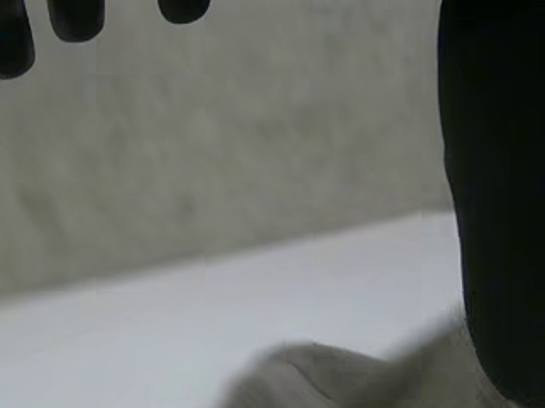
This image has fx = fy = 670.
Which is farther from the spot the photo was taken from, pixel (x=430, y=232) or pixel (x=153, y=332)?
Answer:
It's pixel (x=430, y=232).
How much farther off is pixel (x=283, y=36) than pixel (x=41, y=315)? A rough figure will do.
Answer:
It's 19 cm farther away.
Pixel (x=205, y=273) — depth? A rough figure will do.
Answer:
Roughly 80 cm from the viewpoint.
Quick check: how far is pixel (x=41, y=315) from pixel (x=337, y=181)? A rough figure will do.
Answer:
Around 45 cm.
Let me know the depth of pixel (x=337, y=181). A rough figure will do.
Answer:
94 cm, roughly.
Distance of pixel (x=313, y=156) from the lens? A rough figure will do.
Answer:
Depth: 91 cm.
